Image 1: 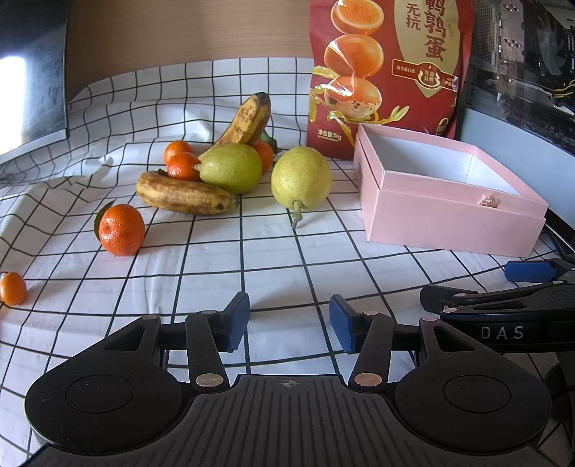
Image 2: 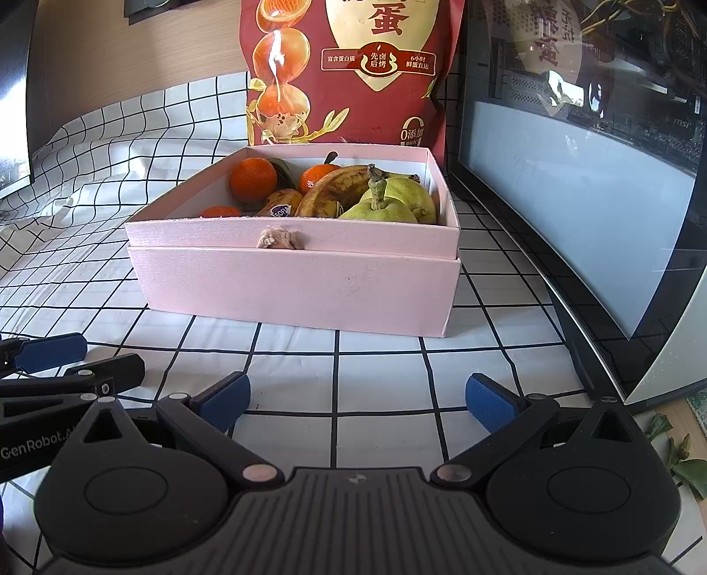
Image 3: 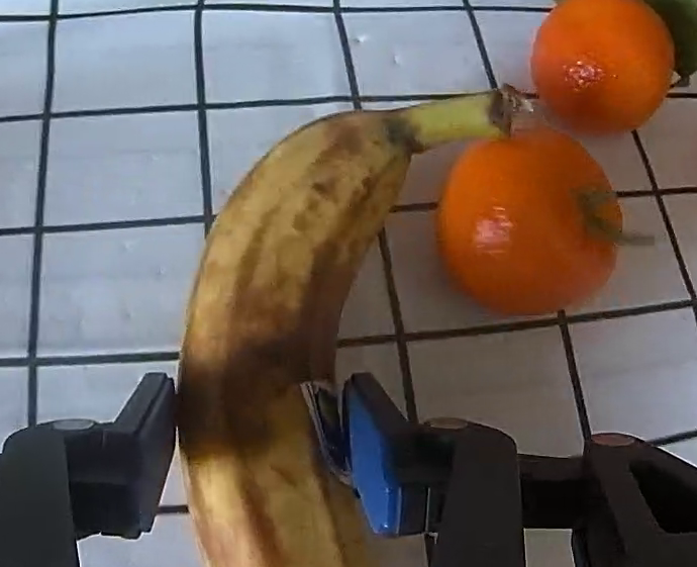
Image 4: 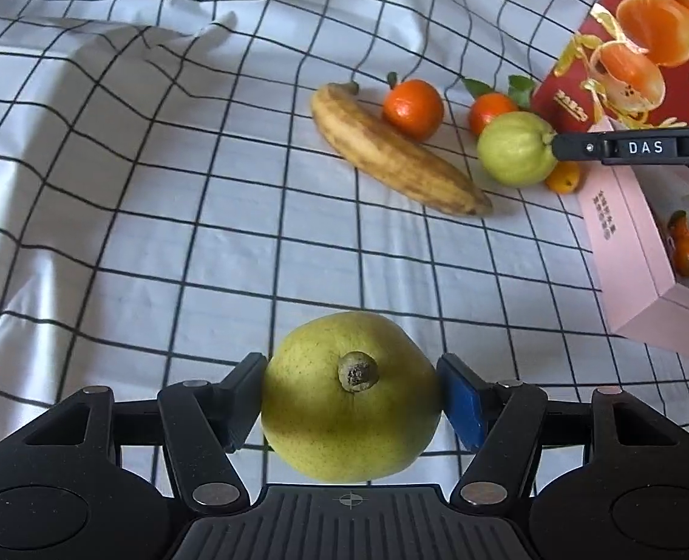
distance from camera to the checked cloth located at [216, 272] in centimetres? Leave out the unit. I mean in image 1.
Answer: 19.4
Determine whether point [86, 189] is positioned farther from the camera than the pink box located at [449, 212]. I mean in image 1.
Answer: Yes.
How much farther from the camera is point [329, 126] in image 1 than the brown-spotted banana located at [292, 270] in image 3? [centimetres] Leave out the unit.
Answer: 23.6
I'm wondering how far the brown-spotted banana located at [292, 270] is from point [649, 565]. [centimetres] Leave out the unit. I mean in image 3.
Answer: 9.3
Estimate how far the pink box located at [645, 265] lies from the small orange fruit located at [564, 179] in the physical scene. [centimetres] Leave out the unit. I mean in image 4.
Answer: 11.0
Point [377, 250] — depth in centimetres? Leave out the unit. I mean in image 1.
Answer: 21.9
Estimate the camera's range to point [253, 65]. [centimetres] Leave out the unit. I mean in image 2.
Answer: 31.1
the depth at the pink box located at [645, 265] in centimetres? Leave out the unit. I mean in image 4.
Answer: 26.8
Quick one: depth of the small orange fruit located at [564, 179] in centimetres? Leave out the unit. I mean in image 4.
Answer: 34.4
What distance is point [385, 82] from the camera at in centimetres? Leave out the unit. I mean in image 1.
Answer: 31.8
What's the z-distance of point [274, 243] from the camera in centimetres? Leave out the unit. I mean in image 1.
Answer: 22.4
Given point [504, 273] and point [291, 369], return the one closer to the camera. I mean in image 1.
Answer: point [291, 369]
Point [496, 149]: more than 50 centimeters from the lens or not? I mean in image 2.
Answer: No.
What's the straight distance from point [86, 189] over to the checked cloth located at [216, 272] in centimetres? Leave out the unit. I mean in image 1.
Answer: 26.7
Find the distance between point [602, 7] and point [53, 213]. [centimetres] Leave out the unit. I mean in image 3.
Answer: 16.9
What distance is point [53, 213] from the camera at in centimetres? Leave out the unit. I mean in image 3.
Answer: 19.5
